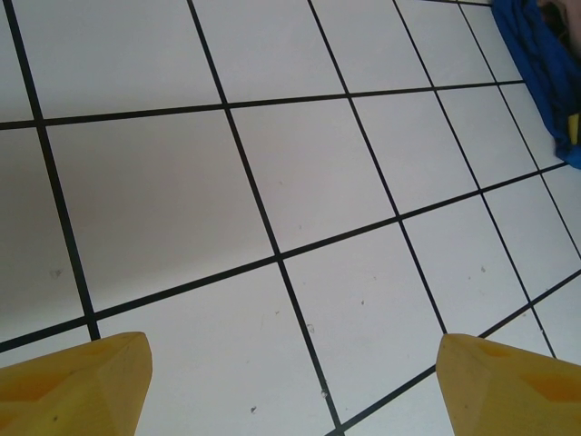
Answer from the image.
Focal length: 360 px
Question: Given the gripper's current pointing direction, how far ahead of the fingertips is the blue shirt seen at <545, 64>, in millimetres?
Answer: Around 343 mm

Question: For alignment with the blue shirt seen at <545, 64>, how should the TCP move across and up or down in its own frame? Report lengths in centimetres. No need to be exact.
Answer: Right 27 cm, up 5 cm

